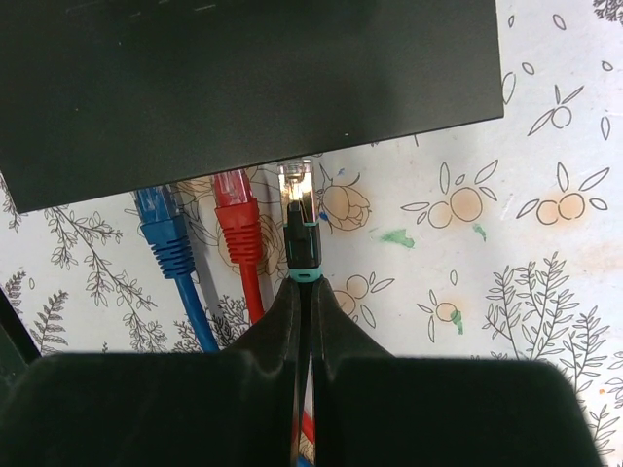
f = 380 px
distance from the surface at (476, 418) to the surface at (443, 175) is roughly 11.7 cm
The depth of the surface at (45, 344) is 17.3 cm.
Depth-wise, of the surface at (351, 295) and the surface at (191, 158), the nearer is the surface at (191, 158).
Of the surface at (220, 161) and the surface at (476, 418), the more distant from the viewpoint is the surface at (220, 161).
